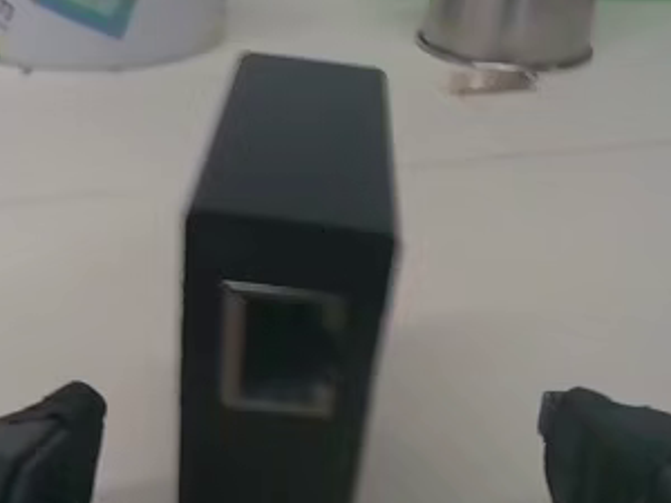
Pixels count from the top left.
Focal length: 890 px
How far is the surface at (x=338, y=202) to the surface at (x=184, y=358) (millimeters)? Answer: 22
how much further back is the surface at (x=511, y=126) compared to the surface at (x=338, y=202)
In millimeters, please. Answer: 190
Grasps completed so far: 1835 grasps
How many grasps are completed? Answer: 1835 grasps have been completed so far.
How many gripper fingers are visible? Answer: Two
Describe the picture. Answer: A dark block-like object stands on a pale surface between two gripper fingers, with a white round container and a shiny metal one behind it.
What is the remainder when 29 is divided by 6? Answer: Five
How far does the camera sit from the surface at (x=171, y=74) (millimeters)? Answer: 293
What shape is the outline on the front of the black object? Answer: Roughly square
